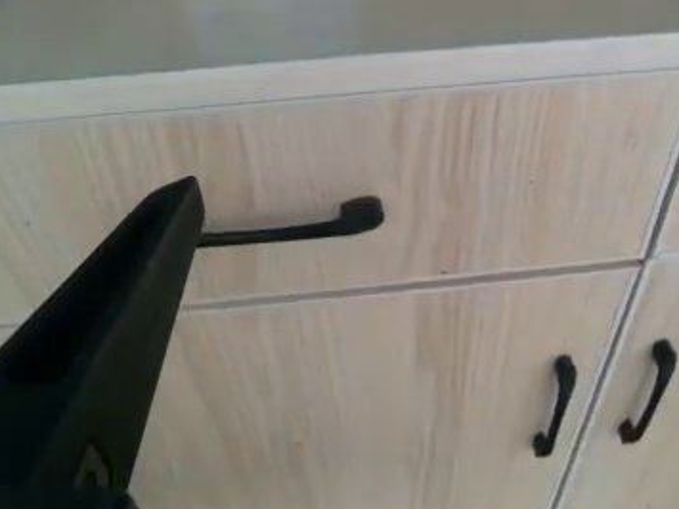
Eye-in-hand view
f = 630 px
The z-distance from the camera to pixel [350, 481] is fifty-two centimetres.
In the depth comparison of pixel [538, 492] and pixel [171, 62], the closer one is pixel [171, 62].
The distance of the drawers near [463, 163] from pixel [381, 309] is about eleven centimetres.
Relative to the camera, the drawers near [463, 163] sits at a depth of twenty-seven centimetres.
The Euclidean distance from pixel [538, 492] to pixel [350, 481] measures twenty centimetres.
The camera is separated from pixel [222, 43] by twenty-five centimetres.
